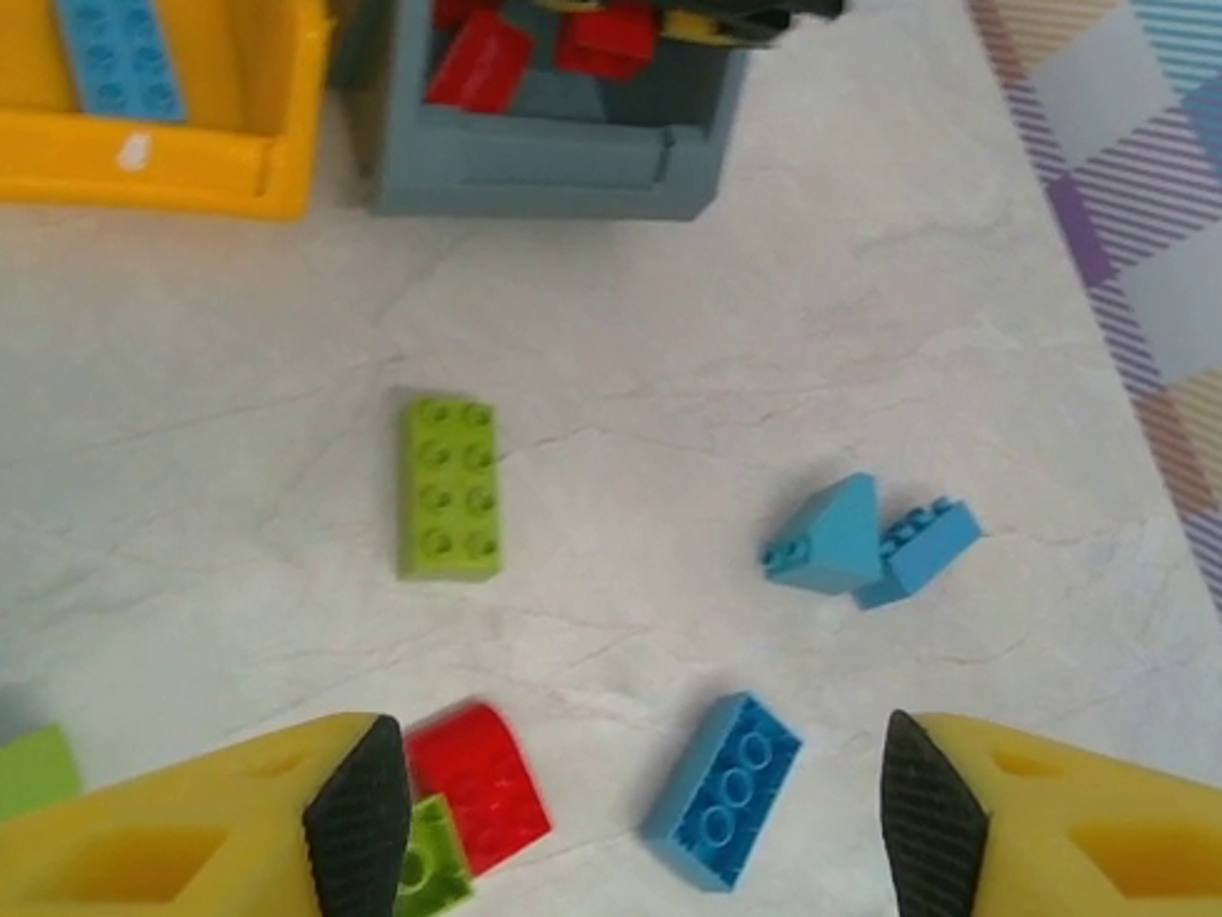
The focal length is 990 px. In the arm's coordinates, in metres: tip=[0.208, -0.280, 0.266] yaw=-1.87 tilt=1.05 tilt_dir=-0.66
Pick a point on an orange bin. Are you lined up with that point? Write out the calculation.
Orange bin: at (3, 168)
Going straight down, the gripper lands at: (189, 866)
Gap right in the picture ≈ -0.095 m
Gap up in the picture ≈ 0.187 m
Picture right, in the arm's axes = (cos(yaw), sin(yaw)) = (cos(-1.87), sin(-1.87)) = (-0.295, -0.956)
Picture up, in the arm's axes = (-sin(yaw), cos(yaw)) = (0.956, -0.295)
Move = gap right × picture right + gap up × picture up = -0.095 × (-0.295, -0.956) + 0.187 × (0.956, -0.295) = (0.207, 0.036) m
Target = tip + move = (0.208, -0.280) + (0.207, 0.036) = (0.415, -0.244) m
Length of the move = √(0.207² + 0.036²) = 0.210 m
Lined up (within 0.02 m)? 0.210 ≥ 0.02, so no
